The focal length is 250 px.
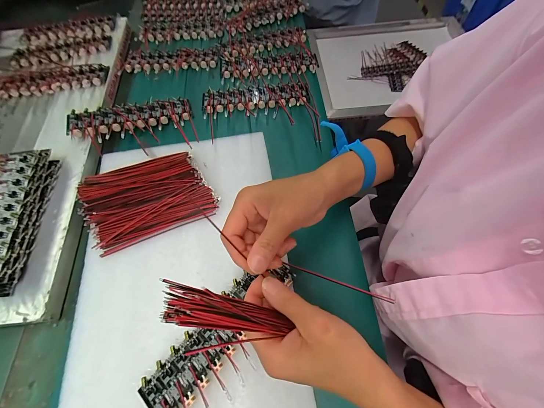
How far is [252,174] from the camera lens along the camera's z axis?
1.048 feet

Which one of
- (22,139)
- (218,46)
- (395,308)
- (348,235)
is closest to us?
(395,308)

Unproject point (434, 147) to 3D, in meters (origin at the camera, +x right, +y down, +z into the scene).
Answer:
(0.148, -0.052, 0.225)

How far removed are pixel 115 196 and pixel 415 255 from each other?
12.49 inches

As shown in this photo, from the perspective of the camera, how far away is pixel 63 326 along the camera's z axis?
254 millimetres

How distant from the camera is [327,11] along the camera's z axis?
0.921 metres

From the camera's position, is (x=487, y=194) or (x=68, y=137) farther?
(x=68, y=137)

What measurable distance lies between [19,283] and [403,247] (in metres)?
0.382

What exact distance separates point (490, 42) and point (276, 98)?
0.248 meters

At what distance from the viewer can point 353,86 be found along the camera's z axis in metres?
0.766

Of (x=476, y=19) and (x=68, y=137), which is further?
(x=476, y=19)

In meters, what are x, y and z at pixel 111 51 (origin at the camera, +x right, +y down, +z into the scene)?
(-0.277, -0.264, 0.426)

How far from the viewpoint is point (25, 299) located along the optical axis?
24.4 cm

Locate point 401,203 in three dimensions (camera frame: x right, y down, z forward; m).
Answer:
(0.135, -0.001, 0.256)

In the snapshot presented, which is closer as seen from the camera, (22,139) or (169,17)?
(22,139)

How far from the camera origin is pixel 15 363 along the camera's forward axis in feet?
0.776

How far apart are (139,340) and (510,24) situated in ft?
1.362

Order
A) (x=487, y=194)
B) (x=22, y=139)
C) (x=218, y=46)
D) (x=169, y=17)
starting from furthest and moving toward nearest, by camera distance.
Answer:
(x=169, y=17)
(x=218, y=46)
(x=22, y=139)
(x=487, y=194)

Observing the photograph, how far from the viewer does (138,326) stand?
238mm

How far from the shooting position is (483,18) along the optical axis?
148.8 centimetres

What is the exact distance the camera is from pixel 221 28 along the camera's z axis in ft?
1.535

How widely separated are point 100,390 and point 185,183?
0.681ft

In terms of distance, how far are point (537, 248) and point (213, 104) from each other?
1.276ft
